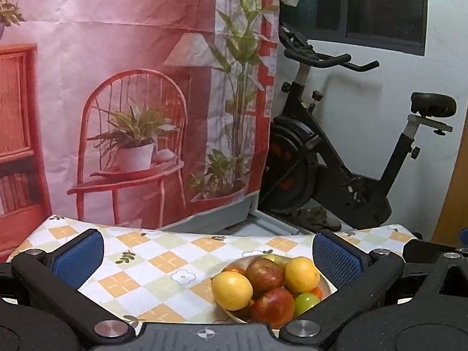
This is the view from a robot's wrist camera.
| the lemon at (231, 288) width | 5.6 cm |
| distance the red apple at (273, 308) to the exercise bike at (294, 178) | 122.1 cm |
